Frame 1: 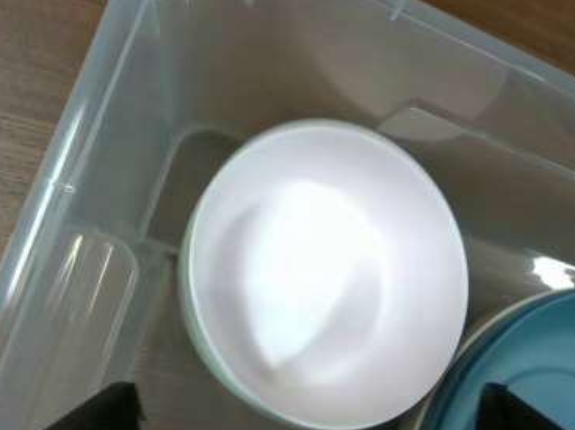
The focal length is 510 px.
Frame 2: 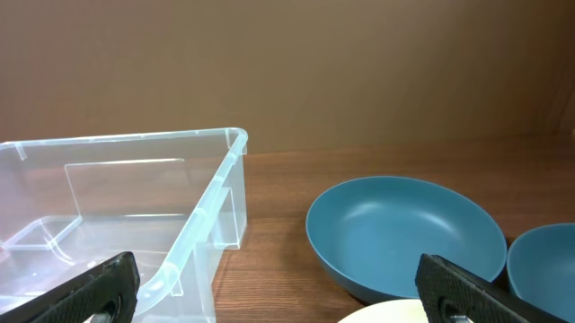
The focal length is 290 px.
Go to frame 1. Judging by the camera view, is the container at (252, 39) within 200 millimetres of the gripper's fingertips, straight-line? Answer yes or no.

Yes.

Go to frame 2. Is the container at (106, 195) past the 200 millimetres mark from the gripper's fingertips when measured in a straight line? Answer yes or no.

Yes.

